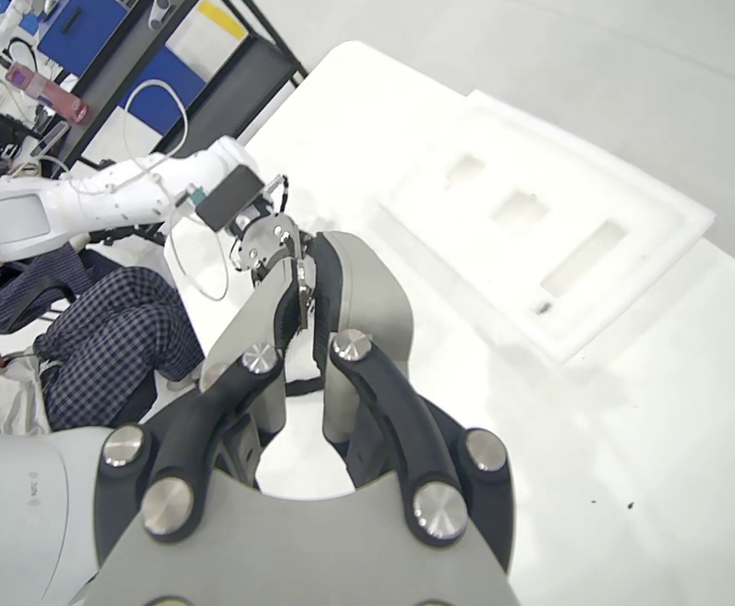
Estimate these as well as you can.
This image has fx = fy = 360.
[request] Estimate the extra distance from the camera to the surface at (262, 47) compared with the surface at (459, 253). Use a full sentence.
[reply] From the camera, the surface at (262, 47) is more distant than the surface at (459, 253) by 68.4 cm.
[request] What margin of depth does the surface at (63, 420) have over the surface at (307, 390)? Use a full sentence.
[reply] Relative to the surface at (307, 390), the surface at (63, 420) is further back by 29.6 cm.
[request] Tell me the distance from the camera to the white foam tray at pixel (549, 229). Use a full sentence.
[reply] The white foam tray at pixel (549, 229) has a depth from the camera of 41.6 cm.
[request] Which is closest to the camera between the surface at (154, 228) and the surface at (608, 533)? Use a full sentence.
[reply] Comparing how far the surface at (154, 228) and the surface at (608, 533) are from the camera, the nearer is the surface at (608, 533).
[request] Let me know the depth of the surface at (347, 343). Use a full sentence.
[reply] The camera sees the surface at (347, 343) at a depth of 9.0 cm.
